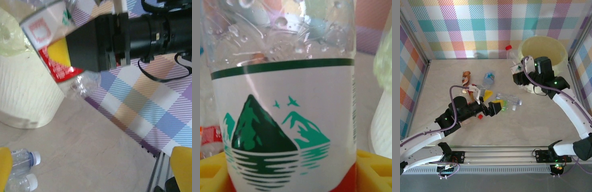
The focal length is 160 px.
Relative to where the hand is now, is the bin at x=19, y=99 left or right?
Confirmed: left.

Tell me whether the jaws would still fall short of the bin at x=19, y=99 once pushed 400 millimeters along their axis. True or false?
False.

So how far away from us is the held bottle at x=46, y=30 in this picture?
Its depth is about 194 millimeters.

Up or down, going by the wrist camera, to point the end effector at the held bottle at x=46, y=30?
Direction: up.

